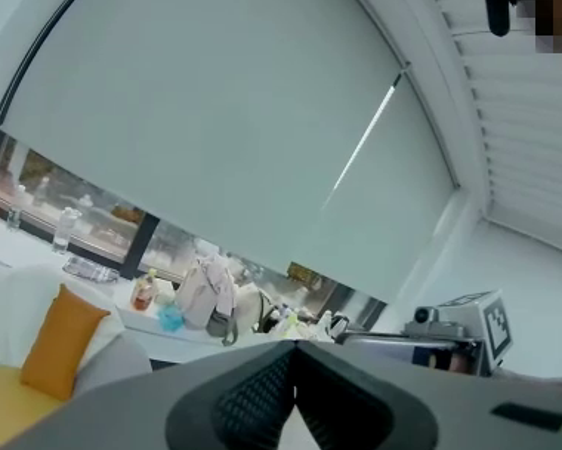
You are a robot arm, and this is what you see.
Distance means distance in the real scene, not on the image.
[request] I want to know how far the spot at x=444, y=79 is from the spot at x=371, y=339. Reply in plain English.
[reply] About 206.6 cm.
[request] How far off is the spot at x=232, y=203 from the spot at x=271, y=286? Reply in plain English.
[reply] Estimated: 108.8 cm.
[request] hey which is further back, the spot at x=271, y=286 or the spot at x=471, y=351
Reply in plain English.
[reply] The spot at x=271, y=286 is the farther one.
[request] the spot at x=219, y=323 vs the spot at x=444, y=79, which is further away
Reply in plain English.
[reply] The more distant is the spot at x=444, y=79.
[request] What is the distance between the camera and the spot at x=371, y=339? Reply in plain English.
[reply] The camera is 15.4 cm from the spot at x=371, y=339.
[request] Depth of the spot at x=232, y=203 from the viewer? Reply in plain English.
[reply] 113.5 cm or so.
